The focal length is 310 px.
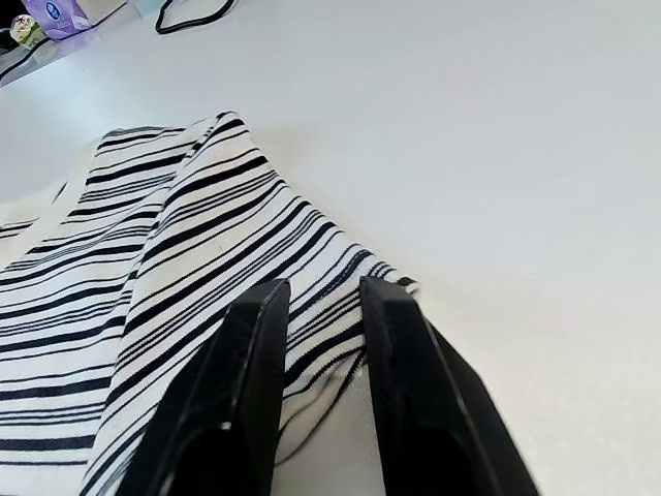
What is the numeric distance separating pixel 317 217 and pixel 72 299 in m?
0.113

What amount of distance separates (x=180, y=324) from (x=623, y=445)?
12.9 cm

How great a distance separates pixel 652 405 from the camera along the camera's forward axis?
71 millimetres

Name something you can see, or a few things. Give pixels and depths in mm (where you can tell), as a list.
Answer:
- black cable (184, 26)
- hem (321, 288): 108 mm
- purple packet (61, 16): 474 mm

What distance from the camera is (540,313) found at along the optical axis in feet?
0.290

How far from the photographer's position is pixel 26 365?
0.406ft

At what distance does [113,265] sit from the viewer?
14.0 cm

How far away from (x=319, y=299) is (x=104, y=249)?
0.113 meters

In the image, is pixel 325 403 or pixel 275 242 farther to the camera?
pixel 275 242

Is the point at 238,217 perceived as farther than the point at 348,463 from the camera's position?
Yes

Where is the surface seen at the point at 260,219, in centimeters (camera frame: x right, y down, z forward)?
(-2.9, -2.0, 13.2)

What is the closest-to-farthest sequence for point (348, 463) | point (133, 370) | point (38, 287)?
point (348, 463), point (133, 370), point (38, 287)

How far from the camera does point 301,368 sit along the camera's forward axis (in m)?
0.094

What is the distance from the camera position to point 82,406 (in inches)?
4.21

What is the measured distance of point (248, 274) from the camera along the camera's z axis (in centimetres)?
12.0

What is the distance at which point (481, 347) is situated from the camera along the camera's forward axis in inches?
3.44

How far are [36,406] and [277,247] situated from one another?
0.342 ft

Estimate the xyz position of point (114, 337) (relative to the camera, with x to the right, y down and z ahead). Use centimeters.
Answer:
(-8.1, 2.7, 11.8)
